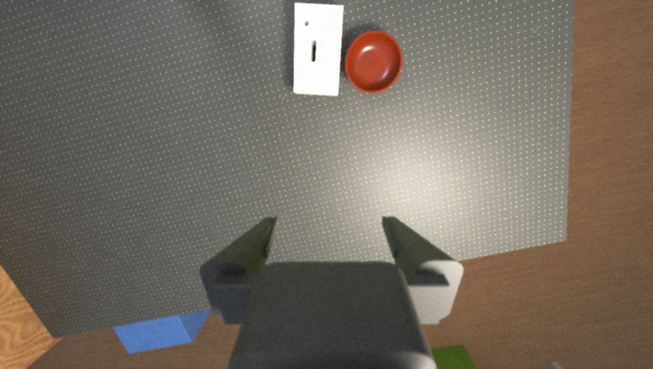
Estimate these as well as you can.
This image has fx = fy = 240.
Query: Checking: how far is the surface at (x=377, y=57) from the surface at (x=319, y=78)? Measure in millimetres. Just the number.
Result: 97
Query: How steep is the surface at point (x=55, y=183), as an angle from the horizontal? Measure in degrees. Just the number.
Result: 0
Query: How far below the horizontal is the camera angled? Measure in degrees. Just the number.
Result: 73
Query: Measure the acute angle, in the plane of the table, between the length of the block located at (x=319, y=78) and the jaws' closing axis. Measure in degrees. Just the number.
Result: 86
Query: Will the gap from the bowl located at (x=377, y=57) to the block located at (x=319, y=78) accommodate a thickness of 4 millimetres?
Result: yep
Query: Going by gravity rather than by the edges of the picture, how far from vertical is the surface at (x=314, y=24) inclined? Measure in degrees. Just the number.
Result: 90
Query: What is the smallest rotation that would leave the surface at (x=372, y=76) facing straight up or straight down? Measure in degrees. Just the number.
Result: 1
